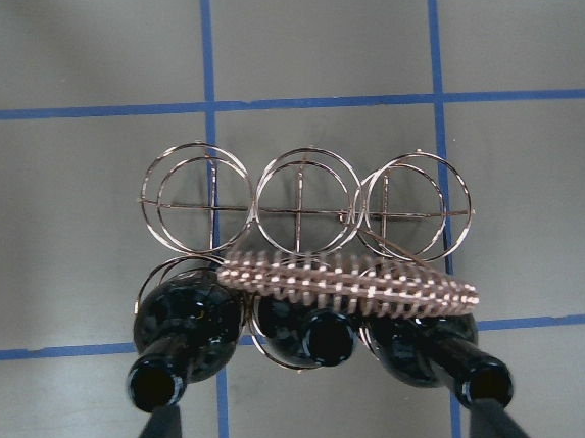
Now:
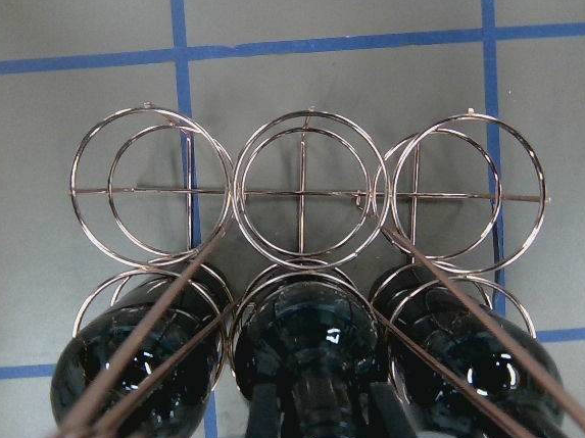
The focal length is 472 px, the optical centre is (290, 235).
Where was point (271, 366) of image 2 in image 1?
[285, 311]
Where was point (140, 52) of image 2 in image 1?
[179, 104]
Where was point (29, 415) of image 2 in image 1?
[74, 387]
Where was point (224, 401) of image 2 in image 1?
[233, 376]
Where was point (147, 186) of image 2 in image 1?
[180, 204]
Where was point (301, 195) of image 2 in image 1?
[298, 213]
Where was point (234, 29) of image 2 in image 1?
[250, 89]
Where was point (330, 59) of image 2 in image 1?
[321, 113]
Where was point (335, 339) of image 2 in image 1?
hidden
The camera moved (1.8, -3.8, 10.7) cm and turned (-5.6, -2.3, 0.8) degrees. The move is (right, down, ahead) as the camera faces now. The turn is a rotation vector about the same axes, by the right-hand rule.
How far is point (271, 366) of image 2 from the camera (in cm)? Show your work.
Match in image 1: (285, 311)
Lens distortion: small
Without the rotation = (285, 311) rotated by (5.6, 2.3, -0.8) degrees = (305, 264)
Parallax in y = 264 − 366 = -102 px
Pixels from centre = 264 − 235 = 29 px
Depth = (focal length × move down − pixels from centre × move ahead) ÷ parallax = (472 × (-3.8) − 29 × 10.7) ÷ (-102) = (-1793.6 − 310.3) ÷ (-102) = -2103.9 ÷ (-102) = 20.6 cm
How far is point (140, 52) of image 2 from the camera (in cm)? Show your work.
Match in image 1: (179, 104)
Lens distortion: small
Without the rotation = (179, 104) rotated by (5.6, 2.3, -0.8) degrees = (193, 56)
Parallax in x = 193 − 140 = 53 px
Pixels from centre = 193 − 290 = -97 px
Depth = (focal length × move right − pixels from centre × move ahead) ÷ parallax = (472 × 1.8 − (-97) × 10.7) ÷ 53 = (849.6 − (-1037.9)) ÷ 53 = 1887.5 ÷ 53 = 35.6 cm
